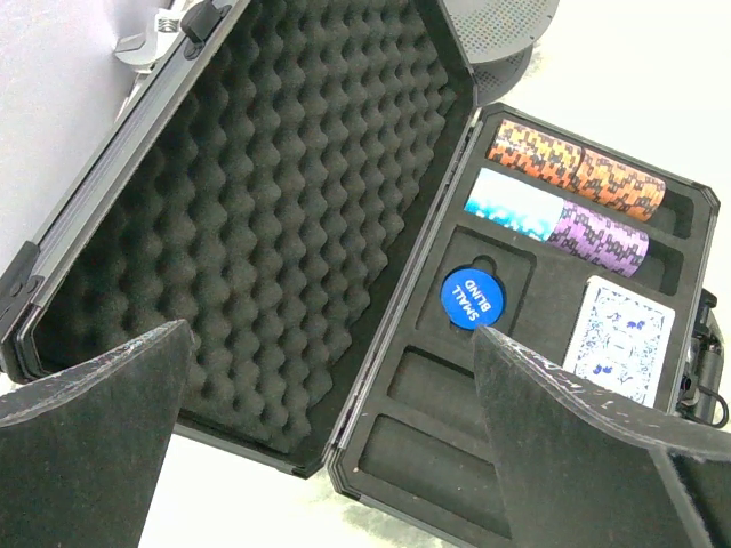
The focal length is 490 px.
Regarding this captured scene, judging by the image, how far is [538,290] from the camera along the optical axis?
371mm

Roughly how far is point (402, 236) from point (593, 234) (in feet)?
0.464

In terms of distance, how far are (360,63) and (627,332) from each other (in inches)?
10.52

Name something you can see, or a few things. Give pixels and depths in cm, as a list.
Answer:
- foam lid (257, 194): 27.7 cm
- blue card deck (619, 343): 35.7 cm
- blue button (471, 298): 38.5 cm

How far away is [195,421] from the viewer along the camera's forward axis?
10.35 inches

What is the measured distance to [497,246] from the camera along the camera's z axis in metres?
0.392

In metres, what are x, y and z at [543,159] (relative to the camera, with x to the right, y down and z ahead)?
(0.140, -0.090, 0.392)

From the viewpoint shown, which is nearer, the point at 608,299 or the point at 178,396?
the point at 178,396

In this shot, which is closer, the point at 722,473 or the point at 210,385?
the point at 722,473

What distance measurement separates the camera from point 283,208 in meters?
0.294

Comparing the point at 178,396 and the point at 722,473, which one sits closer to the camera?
the point at 722,473

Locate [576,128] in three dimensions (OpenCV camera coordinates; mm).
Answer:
(204, -141, 483)

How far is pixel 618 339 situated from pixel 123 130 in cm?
34.0

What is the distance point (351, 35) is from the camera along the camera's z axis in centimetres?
32.0

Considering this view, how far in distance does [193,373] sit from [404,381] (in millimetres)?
163

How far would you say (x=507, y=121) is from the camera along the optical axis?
399 millimetres

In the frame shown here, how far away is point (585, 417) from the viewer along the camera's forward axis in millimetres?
81

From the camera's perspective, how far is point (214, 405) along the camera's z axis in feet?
0.892
